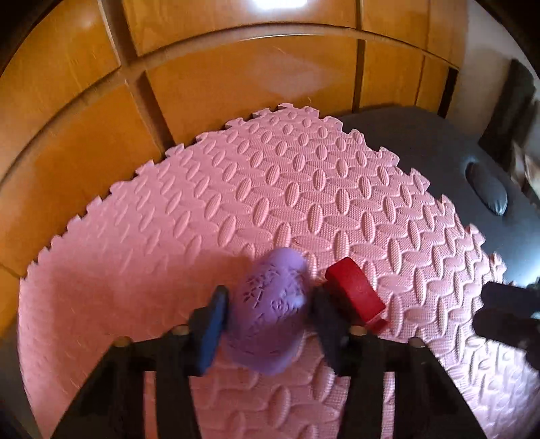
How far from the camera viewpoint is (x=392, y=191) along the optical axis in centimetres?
17.0

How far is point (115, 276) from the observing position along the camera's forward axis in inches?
5.70

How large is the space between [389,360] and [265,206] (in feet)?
0.459

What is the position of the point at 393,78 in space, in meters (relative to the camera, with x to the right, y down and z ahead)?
(0.316, -0.398, 0.341)

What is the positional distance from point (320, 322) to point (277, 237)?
0.247 ft

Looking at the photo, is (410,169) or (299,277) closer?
(299,277)

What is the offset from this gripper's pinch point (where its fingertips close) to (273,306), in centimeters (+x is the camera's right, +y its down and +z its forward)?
(0.3, 0.0, -3.2)

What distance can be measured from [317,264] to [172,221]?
127mm

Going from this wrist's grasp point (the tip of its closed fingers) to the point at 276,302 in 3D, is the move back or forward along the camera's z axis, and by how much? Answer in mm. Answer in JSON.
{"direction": "back", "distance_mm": 31}

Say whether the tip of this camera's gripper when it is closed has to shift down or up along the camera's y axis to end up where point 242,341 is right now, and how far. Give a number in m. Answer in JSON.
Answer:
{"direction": "down", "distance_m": 0.018}

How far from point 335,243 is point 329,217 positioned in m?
0.024

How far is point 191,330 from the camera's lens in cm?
7.6

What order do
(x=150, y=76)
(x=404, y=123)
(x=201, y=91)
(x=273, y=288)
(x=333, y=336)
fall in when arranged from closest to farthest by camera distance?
(x=333, y=336) → (x=273, y=288) → (x=150, y=76) → (x=201, y=91) → (x=404, y=123)

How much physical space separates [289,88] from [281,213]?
0.239 metres

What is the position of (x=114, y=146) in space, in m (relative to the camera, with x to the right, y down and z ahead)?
(-0.190, -0.110, 0.187)

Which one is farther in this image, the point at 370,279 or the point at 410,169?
the point at 410,169

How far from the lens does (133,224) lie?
174mm

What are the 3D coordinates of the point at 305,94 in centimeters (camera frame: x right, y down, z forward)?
(6.3, -24.0, 29.1)

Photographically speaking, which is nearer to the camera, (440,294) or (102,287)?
(440,294)

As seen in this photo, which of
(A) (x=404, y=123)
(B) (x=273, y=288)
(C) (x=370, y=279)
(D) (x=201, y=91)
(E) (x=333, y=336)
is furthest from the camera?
(A) (x=404, y=123)

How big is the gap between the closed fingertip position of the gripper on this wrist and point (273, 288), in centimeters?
2.8

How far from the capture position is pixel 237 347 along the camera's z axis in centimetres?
9.4

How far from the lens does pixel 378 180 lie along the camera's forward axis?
178 millimetres

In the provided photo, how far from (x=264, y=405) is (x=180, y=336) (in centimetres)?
7.2

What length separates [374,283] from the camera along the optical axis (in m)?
0.127

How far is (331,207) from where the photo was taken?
0.539 feet

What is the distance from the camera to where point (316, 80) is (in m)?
0.275
